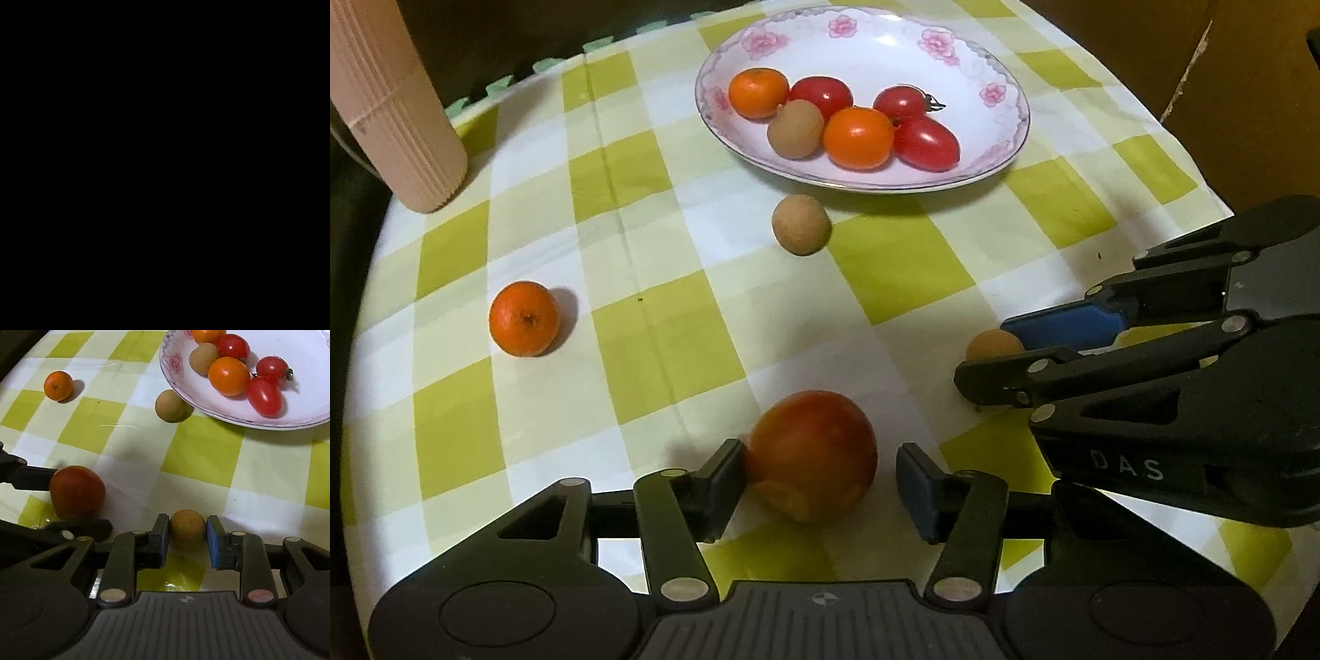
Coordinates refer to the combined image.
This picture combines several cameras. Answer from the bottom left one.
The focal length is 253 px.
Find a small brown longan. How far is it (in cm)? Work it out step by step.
Location: (186, 528)
Edges: (186, 545), (188, 509)
Size in pixels = sqrt((188 - 186)^2 + (545 - 509)^2) = 36 px
Physical size ≈ 2.0 cm
Distance from the camera = focal length * physical size / size in pixels = 253 * 2.0 / 36 = 14.1 cm
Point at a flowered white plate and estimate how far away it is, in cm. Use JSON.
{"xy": [318, 336], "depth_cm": 20.8}
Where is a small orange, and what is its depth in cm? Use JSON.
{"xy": [59, 386], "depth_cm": 22.5}
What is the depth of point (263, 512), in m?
0.168
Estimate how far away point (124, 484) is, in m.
0.194
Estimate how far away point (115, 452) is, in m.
0.207
